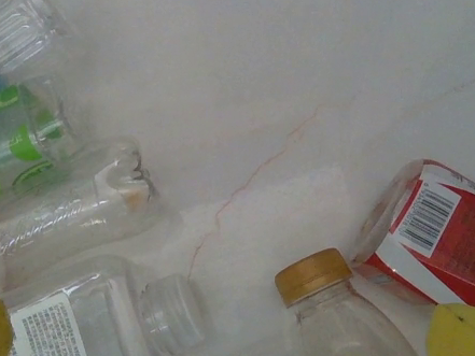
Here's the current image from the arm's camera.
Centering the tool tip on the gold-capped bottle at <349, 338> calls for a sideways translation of 6.7 cm to the right.
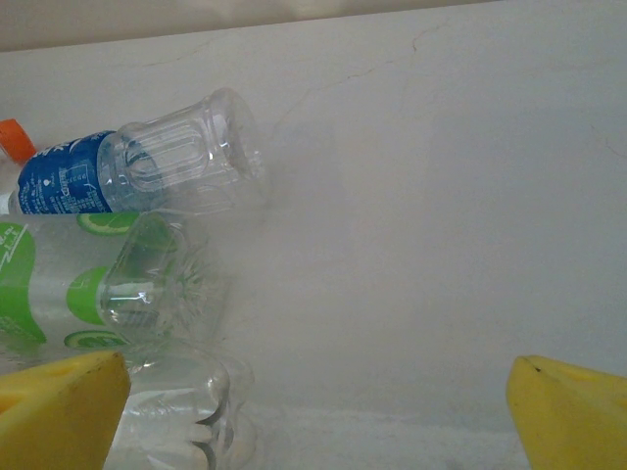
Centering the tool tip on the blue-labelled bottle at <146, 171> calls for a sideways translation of 8.3 cm to the left.
